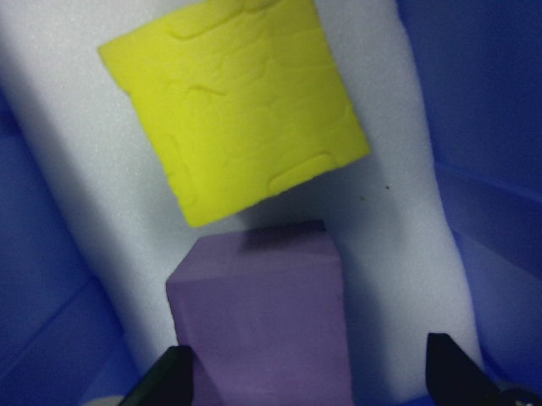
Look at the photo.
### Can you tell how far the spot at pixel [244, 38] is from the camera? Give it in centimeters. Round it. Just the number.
11

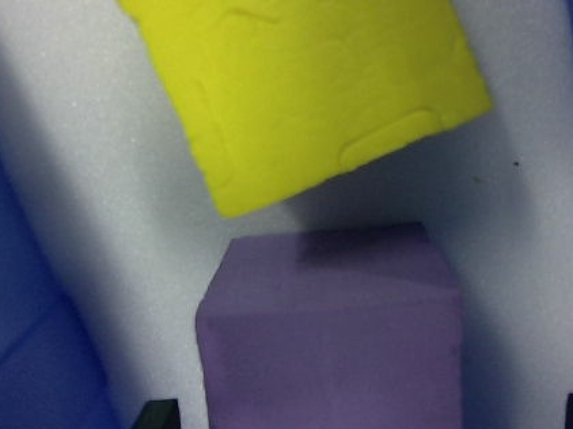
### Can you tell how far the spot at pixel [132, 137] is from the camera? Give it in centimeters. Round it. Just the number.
19

